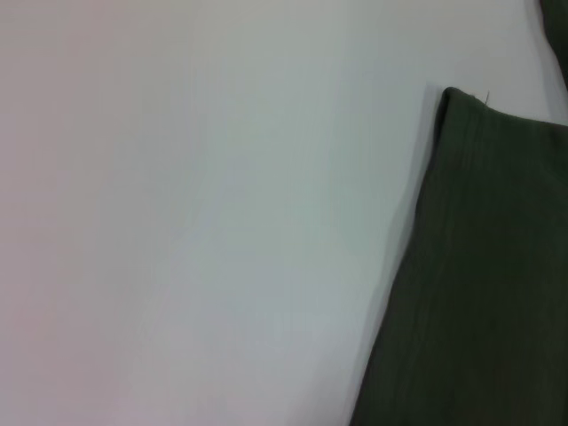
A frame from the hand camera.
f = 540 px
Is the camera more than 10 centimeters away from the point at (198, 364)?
yep
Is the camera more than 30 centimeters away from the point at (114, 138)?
nope
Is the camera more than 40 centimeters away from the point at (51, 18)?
nope
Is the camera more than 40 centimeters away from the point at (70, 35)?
nope
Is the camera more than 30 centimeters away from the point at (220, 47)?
nope
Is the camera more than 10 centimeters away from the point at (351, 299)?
yep
